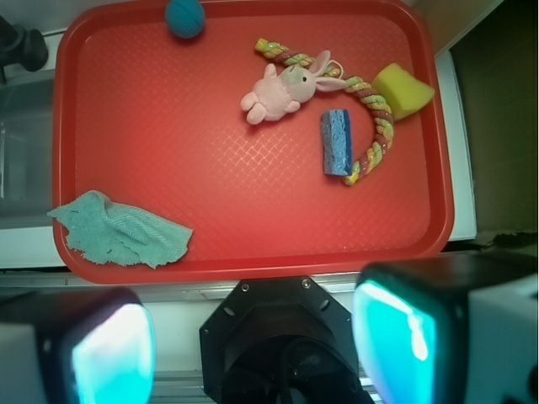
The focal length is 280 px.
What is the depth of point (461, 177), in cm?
29.6
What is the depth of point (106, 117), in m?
0.295
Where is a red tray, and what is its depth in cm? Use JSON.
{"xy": [252, 219], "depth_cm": 28.8}
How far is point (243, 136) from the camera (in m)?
0.293
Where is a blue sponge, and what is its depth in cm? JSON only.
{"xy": [337, 141], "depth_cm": 26.7}
